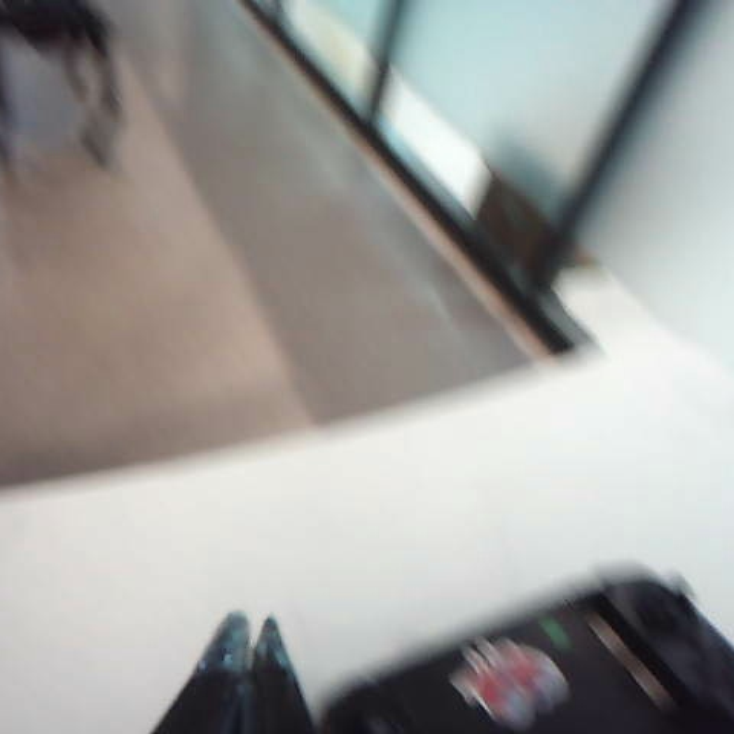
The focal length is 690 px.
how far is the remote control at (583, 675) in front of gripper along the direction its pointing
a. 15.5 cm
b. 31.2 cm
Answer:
a. 15.5 cm
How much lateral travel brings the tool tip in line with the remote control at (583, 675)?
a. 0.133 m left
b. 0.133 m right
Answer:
b. 0.133 m right
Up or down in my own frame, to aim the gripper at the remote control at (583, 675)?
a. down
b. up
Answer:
a. down
